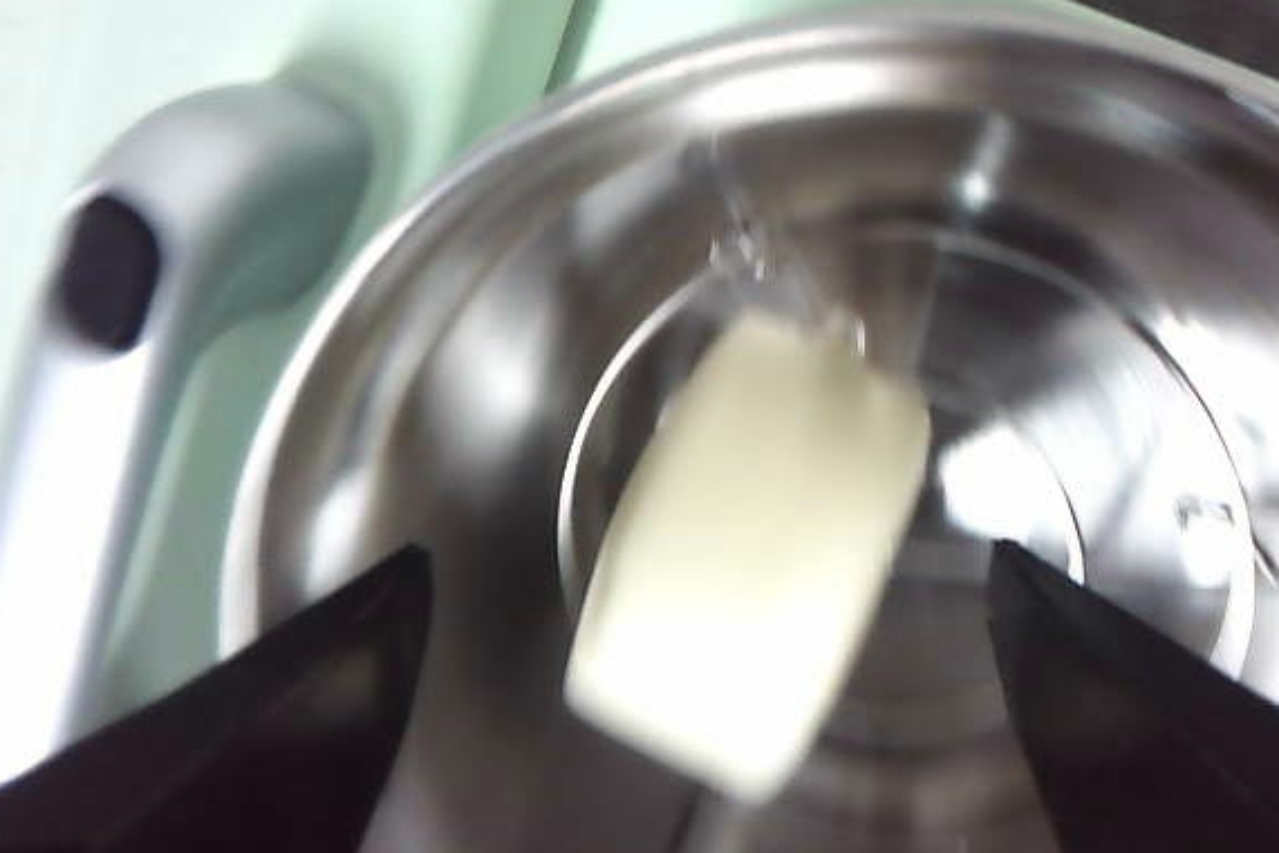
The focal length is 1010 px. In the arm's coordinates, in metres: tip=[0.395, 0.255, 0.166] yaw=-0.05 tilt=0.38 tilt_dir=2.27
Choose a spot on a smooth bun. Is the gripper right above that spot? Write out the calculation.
Smooth bun: pixel (755, 542)
Going straight down, the gripper lands at: (713, 577)
Error right in the image ≈ 0.006 m
Error up in the image ≈ 0.005 m
Image right, in the arm's axes = (cos(yaw), sin(yaw)) = (cos(-0.05), sin(-0.05)) = (0.999, -0.050)
Image up, in the arm's axes = (-sin(yaw), cos(yaw)) = (0.050, 0.999)
Move = error right × image right + error up × image up = 0.006 × (0.999, -0.050) + 0.005 × (0.050, 0.999) = (0.006, 0.005) m
New position = tip + move = (0.395, 0.255) + (0.006, 0.005) = (0.401, 0.260) m
Distance to move = √(0.006² + 0.005²) = 0.008 m
Lined up (within 0.02 m)? 0.008 < 0.02, so yes
